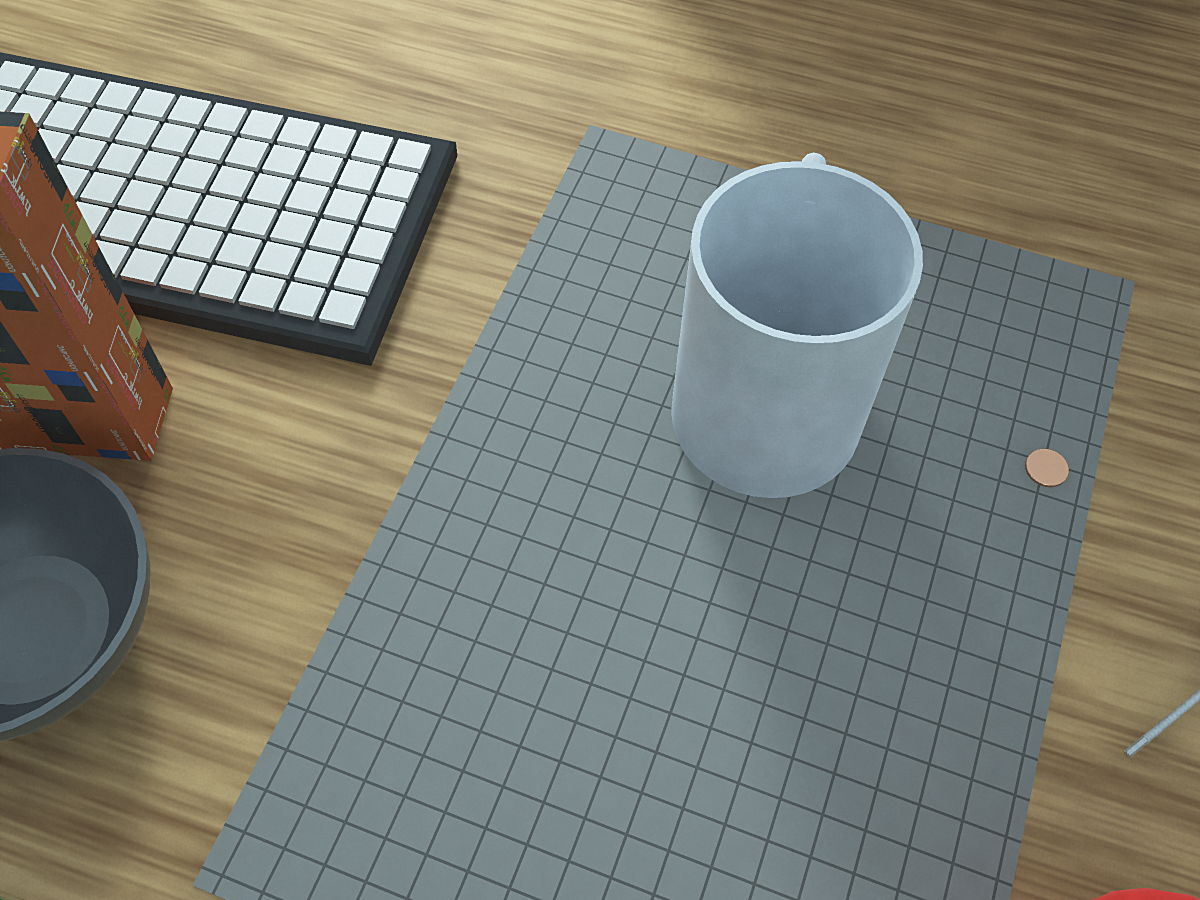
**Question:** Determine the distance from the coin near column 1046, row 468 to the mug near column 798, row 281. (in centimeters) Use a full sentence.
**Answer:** The mug near column 798, row 281 lies at a distance from the coin near column 1046, row 468 of about 13.4 centimetres.

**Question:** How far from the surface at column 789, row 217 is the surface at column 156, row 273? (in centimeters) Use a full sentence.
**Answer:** The 3D distance between the surface at column 156, row 273 and the surface at column 789, row 217 comes to 28.5 centimetres.

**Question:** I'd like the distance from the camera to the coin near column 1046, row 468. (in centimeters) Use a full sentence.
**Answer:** The coin near column 1046, row 468 lies at roughly 53.5 centimetres from the camera.

